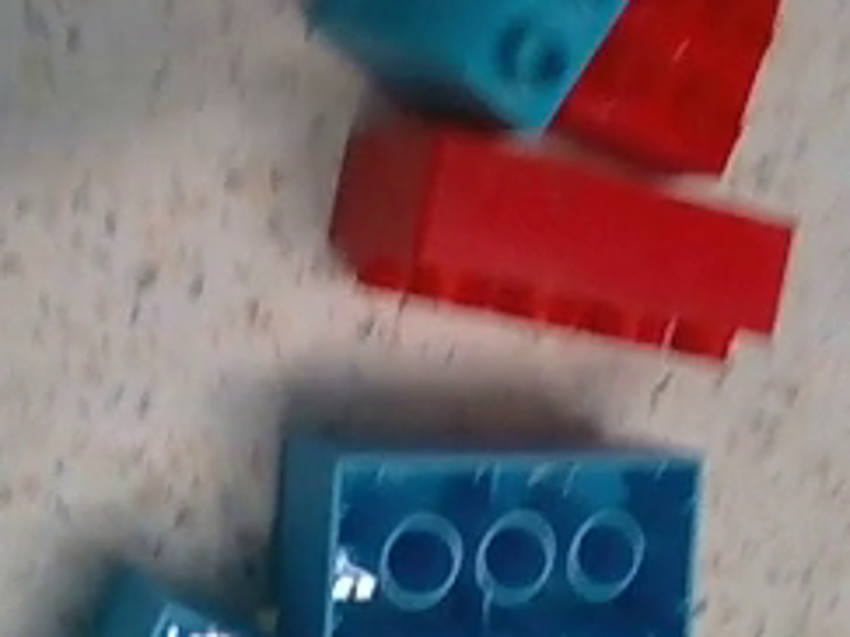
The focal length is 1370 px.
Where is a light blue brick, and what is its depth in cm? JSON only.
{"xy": [421, 554], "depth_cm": 20.4}
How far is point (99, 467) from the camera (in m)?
0.21
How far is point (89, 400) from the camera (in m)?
0.21
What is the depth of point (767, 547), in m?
0.25
